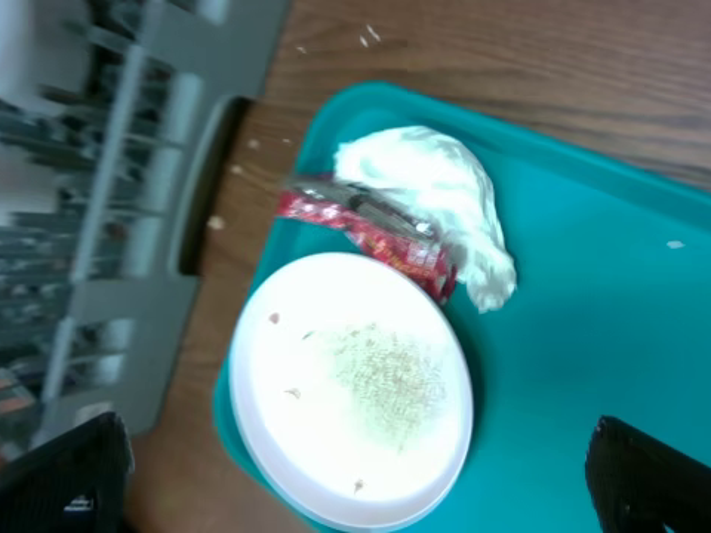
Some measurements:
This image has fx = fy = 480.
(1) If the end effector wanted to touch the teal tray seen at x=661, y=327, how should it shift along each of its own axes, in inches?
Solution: It's 6.3 in to the right, 2.5 in down and 5.7 in forward in the gripper's frame.
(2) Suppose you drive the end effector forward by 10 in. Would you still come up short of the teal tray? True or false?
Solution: False.
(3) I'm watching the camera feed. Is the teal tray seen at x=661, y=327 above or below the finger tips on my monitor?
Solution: In the image, the teal tray seen at x=661, y=327 is above the finger tips.
